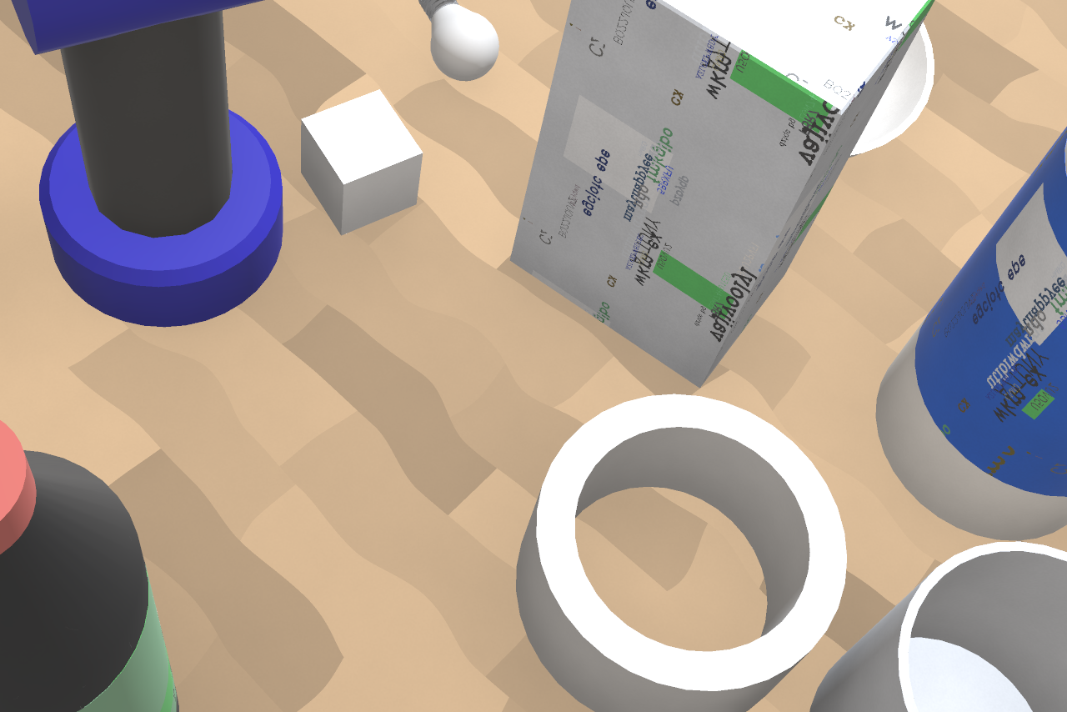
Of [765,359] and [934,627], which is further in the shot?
[765,359]

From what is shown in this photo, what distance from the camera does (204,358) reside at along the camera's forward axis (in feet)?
1.684

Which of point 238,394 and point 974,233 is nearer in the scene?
point 238,394

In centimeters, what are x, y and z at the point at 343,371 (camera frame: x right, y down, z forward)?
(-6.8, 0.6, 51.9)

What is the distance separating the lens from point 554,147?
0.485m

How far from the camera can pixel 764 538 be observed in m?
0.496

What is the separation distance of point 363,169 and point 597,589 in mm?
172

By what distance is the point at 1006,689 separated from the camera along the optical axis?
491 millimetres

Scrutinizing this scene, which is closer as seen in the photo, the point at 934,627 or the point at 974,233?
the point at 934,627

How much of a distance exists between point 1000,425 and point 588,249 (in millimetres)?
153

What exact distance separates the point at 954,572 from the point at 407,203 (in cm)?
24.7

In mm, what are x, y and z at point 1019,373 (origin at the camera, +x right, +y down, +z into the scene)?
(152, 5, 448)

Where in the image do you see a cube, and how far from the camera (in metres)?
(360, 161), 0.525 metres

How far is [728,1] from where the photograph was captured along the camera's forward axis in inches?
16.19

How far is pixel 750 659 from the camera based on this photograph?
0.436 metres

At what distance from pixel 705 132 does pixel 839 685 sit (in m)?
0.178

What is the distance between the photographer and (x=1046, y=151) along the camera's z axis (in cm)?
62.0

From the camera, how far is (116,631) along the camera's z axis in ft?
1.080
